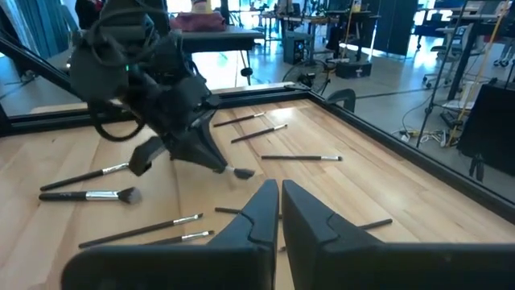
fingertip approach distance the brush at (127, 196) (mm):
213
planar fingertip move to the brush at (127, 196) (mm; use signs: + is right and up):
[-185, -132]
